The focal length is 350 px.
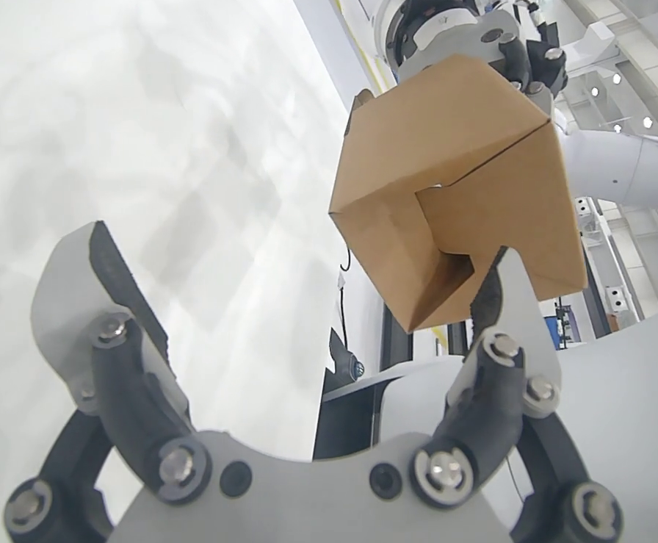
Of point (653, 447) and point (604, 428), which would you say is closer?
point (653, 447)

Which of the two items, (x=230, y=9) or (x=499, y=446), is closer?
(x=499, y=446)

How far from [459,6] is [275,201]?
0.238m

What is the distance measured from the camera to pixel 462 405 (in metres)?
0.078

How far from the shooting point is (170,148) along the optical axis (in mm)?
249

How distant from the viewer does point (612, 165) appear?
364mm

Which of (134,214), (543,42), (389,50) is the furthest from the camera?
(389,50)

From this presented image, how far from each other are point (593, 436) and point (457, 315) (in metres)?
0.323

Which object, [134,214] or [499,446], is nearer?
[499,446]

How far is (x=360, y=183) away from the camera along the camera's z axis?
13.6 centimetres

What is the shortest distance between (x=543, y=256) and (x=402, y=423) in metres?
0.462

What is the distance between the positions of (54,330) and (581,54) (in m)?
6.939

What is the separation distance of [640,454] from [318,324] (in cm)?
32.7

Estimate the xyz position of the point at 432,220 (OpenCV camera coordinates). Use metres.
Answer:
(0.045, -0.022, 0.152)

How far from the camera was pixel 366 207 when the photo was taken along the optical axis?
0.134m

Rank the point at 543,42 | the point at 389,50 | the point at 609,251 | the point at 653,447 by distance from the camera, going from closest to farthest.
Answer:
1. the point at 543,42
2. the point at 389,50
3. the point at 653,447
4. the point at 609,251

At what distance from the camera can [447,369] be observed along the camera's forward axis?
0.533 meters

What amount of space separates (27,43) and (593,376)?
0.564 meters

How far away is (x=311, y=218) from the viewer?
0.443 meters

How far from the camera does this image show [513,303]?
0.329ft

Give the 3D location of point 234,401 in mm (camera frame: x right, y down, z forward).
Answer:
(-74, 101, 281)

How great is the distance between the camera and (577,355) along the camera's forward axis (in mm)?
439

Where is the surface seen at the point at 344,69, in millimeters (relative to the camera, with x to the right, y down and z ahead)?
(117, -1508, 2482)
